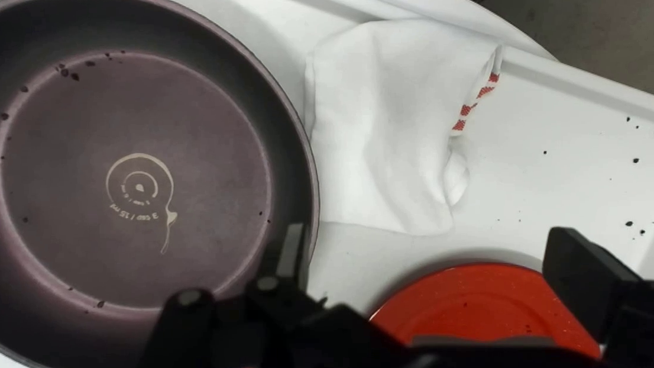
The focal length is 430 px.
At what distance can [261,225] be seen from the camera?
39.8 cm

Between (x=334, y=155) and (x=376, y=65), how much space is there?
0.086 metres

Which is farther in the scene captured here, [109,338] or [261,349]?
[109,338]

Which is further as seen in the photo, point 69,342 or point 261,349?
point 69,342

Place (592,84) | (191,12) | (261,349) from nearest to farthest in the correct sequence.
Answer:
(261,349) → (191,12) → (592,84)

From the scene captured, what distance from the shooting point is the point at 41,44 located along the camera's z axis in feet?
1.176

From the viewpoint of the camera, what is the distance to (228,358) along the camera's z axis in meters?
0.114

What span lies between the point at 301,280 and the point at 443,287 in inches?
11.93

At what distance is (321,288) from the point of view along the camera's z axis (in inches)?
16.41

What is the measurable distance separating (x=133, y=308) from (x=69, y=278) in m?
0.062

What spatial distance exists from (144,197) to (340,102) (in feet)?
0.632

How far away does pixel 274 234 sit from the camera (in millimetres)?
398

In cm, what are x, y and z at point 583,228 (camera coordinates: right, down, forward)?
(24.8, 4.3, 41.1)

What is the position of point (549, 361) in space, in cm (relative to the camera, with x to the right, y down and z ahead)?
(4.7, 3.8, 9.0)

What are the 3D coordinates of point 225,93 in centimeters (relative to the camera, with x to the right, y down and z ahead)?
(-8.6, -7.7, 37.3)

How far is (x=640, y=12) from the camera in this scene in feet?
4.040

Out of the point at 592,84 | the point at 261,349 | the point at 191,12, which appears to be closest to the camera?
the point at 261,349

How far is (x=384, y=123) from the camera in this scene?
385 millimetres

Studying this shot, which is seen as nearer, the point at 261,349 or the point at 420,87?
the point at 261,349

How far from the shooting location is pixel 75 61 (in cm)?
36.8

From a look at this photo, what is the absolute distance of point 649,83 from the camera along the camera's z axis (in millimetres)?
1268

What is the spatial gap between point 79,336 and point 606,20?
1.462 metres

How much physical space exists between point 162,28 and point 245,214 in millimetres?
168
